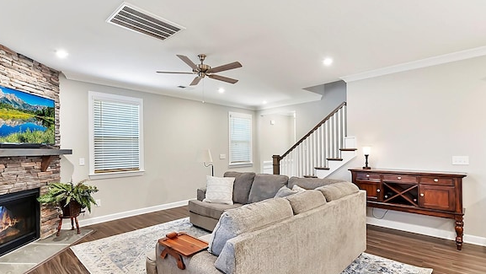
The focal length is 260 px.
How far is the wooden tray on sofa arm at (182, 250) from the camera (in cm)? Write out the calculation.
Edges: (158, 240), (208, 247)
Physical span: about 39.4 cm
Apparent span = sqrt((208 - 158)^2 + (247 - 240)^2) = 50 px
Distance = focal length * physical span / apparent span = 260 * 39.4 / 50 = 204.9 cm
